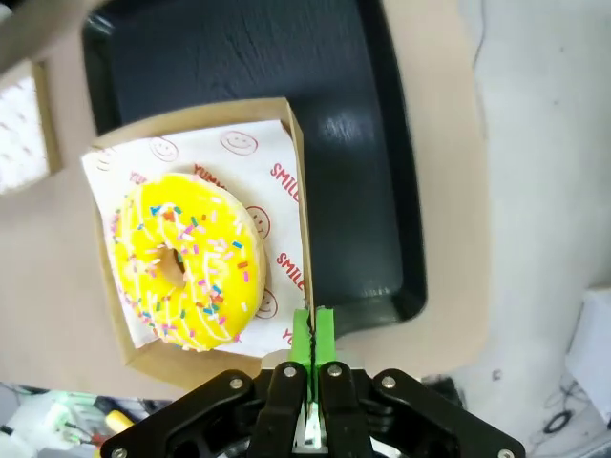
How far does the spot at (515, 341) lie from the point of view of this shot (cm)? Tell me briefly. Looking through the camera, the spot at (515, 341) is about 139.8 centimetres away.
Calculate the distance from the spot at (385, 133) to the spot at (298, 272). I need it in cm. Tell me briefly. Going straight from the spot at (385, 133) to the spot at (298, 272) covers 20.0 centimetres.
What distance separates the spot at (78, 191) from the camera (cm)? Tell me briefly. The distance between the lens and the spot at (78, 191) is 34.0 centimetres.
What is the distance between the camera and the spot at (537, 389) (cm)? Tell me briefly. The camera is separated from the spot at (537, 389) by 150.3 centimetres.
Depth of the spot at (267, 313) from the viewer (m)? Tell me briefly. In camera coordinates, the spot at (267, 313) has a depth of 0.162 metres.
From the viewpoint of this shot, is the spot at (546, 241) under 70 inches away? yes
